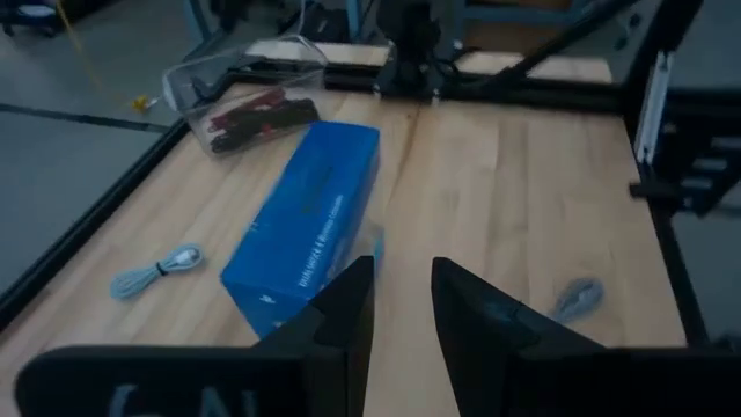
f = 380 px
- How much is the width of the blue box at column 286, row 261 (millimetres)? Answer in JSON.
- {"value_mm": 71}
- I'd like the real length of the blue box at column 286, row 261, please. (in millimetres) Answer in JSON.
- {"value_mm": 185}
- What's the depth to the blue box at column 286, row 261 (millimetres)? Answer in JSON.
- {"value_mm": 242}
